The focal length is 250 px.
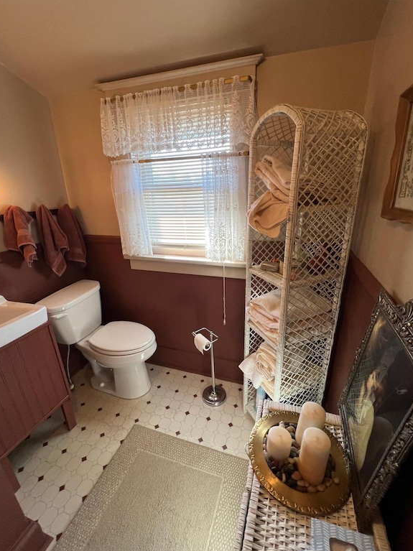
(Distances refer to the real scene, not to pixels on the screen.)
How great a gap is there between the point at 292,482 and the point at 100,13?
2.03 m

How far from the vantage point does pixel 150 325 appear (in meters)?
2.11

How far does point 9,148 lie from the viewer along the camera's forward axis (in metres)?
1.58

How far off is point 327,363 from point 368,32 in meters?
1.54

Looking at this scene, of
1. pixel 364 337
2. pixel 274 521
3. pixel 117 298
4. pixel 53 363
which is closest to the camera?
pixel 274 521

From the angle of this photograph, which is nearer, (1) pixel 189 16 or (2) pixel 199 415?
(1) pixel 189 16

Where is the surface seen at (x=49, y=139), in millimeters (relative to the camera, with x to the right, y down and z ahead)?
(-1119, -975, 1819)

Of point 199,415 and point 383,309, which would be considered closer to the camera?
point 383,309

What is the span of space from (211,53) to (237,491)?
7.52 feet

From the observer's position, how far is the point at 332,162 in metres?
0.97

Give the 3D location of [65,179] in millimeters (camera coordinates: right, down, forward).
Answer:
(-1080, -729, 1940)

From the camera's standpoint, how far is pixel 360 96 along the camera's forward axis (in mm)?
1219

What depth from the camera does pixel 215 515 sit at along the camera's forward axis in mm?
1216

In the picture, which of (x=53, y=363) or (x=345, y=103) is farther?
(x=53, y=363)

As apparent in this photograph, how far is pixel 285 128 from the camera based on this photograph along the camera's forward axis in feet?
4.16

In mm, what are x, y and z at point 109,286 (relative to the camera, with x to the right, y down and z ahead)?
(-816, 97, 2132)

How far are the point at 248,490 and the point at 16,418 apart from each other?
127 centimetres

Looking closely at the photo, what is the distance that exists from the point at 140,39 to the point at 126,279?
4.87 ft

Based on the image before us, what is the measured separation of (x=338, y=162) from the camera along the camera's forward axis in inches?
38.5

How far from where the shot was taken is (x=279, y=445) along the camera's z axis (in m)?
0.79

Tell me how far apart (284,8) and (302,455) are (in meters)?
1.71

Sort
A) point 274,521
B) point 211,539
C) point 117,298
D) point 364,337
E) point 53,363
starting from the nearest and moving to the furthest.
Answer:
point 274,521 → point 364,337 → point 211,539 → point 53,363 → point 117,298

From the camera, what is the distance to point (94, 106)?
1.68 m
